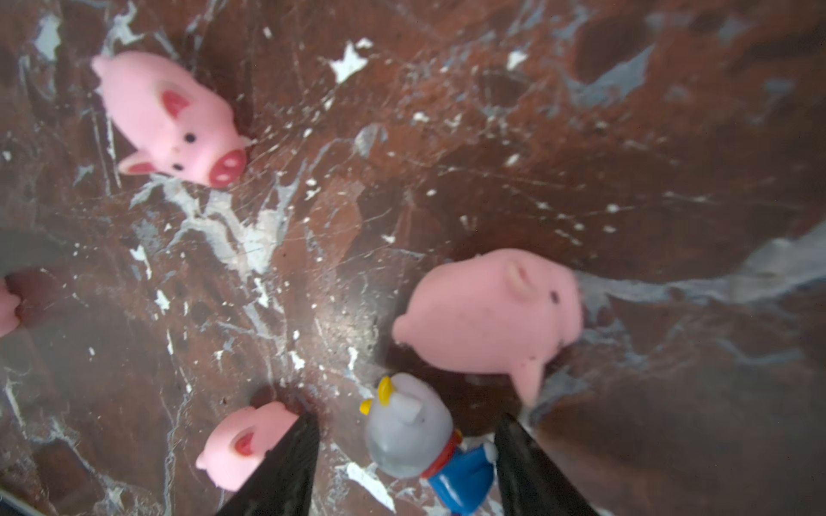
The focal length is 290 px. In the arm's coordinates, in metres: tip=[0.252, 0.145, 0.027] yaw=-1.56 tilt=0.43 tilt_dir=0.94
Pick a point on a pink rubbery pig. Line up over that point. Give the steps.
Pink rubbery pig: pixel (491, 317)
Going straight down, the gripper lands at: (399, 426)
Error right in the picture ≈ 0.026 m
Error up in the picture ≈ 0.041 m
Picture right, in the arm's axes = (cos(yaw), sin(yaw)) = (cos(-1.56), sin(-1.56)) = (0.011, -1.000)
Picture up, in the arm's axes = (-sin(yaw), cos(yaw)) = (1.000, 0.011)
Move = error right × picture right + error up × picture up = 0.026 × (0.011, -1.000) + 0.041 × (1.000, 0.011) = (0.041, -0.026) m
Target = tip + move = (0.252, 0.145) + (0.041, -0.026) = (0.293, 0.119) m
Distance to move = √(0.041² + (-0.026)²) = 0.049 m
Lined up already (within 0.02 m)? 0.049 ≥ 0.02, so no
